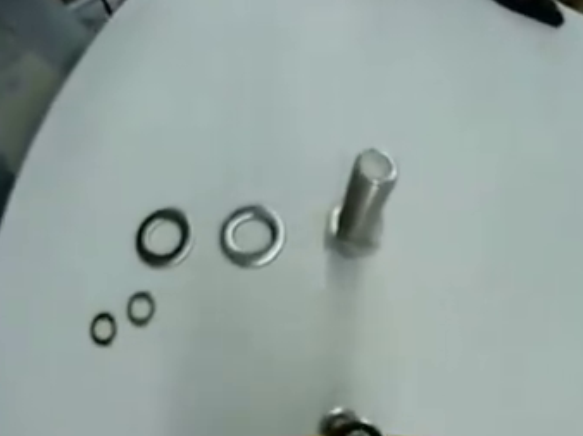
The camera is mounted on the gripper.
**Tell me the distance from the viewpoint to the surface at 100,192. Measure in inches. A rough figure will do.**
Approximately 9 in

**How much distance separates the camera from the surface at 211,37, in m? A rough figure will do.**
Approximately 0.29 m

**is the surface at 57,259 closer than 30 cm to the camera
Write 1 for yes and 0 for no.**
1

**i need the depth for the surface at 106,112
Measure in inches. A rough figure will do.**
Approximately 10 in

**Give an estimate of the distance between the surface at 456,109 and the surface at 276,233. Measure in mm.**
Approximately 166 mm

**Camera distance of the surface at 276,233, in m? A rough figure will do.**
Approximately 0.20 m

